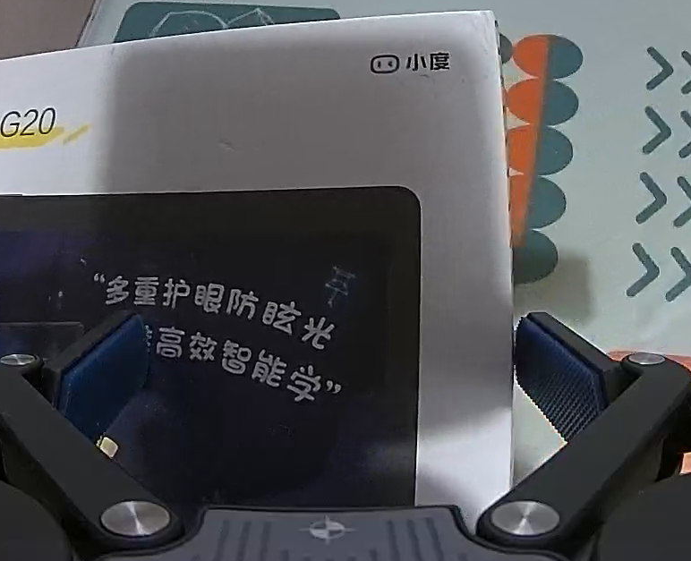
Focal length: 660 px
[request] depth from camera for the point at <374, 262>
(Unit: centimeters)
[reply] 14.0
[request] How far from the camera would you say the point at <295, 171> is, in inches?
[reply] 5.8
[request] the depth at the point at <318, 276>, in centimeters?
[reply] 14.0
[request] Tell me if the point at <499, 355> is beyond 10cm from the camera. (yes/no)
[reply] yes
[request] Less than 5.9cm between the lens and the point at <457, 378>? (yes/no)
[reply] no
